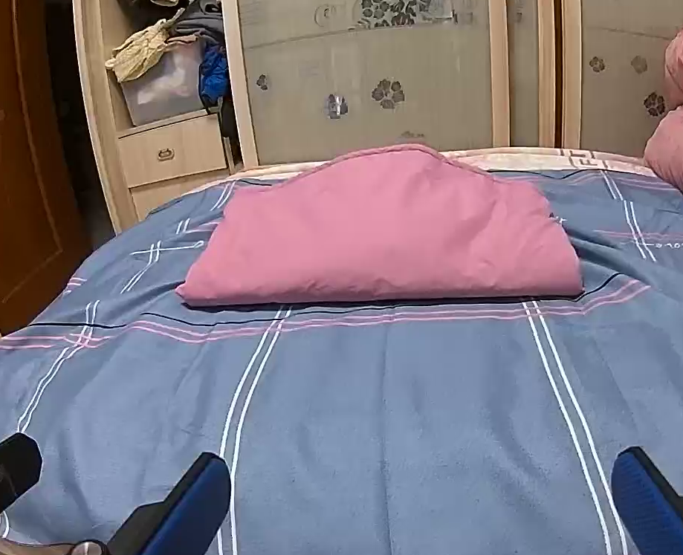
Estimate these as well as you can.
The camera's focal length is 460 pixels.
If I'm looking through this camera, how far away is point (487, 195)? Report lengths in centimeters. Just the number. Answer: 66.7
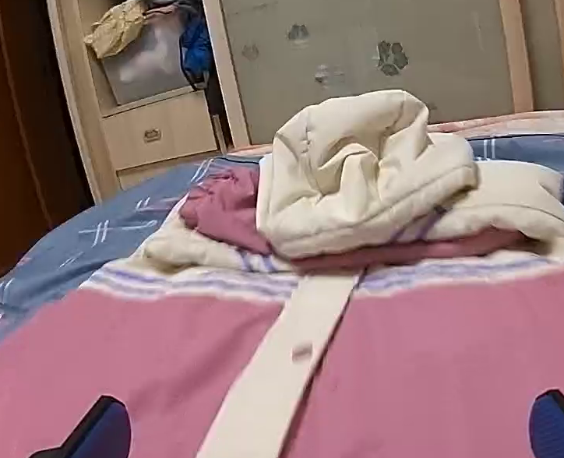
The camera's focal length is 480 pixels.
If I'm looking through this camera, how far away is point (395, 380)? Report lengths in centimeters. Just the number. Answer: 25.9
